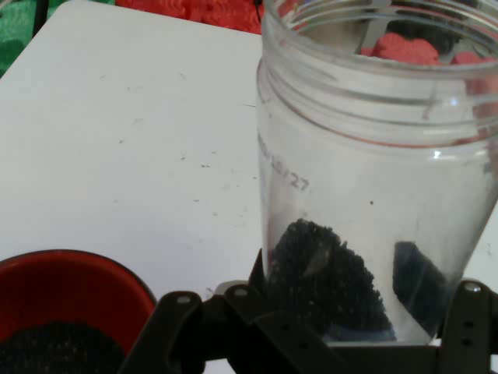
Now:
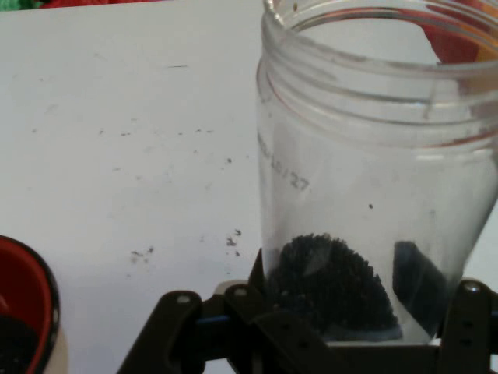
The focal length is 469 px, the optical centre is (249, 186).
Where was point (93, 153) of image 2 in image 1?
[175, 179]
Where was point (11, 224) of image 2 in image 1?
[98, 234]
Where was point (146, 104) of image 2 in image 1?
[225, 139]
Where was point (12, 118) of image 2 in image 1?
[99, 122]
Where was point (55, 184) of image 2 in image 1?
[139, 202]
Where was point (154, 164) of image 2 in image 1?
[230, 204]
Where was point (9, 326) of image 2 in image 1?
[101, 341]
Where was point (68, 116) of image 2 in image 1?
[152, 134]
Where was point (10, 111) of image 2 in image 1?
[98, 115]
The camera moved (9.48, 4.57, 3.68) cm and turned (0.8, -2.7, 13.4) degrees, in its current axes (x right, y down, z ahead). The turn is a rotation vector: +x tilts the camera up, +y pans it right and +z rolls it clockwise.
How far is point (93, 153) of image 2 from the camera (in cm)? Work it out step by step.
Same point in image 1: (175, 179)
Lens distortion: small
Corrected for the turn = (175, 179) rotated by (-0.8, 2.7, -13.4) degrees = (198, 200)
Disparity in x = 198 - 93 = 105 px
Pixels from centre = 198 - 249 = -51 px
Depth = (focal length * move right - pixels from centre * move ahead) / disparity = (469 * 9.48 - (-51) * 3.68) / 105 = (4446.12 - (-187.68)) / 105 = 4633.8 / 105 = 44.1 cm
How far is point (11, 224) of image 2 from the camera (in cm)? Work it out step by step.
Same point in image 1: (98, 234)
Lens distortion: small
Corrected for the turn = (98, 234) rotated by (-0.8, 2.7, -13.4) degrees = (137, 271)
Disparity in x = 137 - 11 = 126 px
Pixels from centre = 137 - 249 = -112 px
Depth = (focal length * move right - pixels from centre * move ahead) / disparity = (469 * 9.48 - (-112) * 3.68) / 126 = (4446.12 - (-412.16)) / 126 = 4858.28 / 126 = 38.6 cm
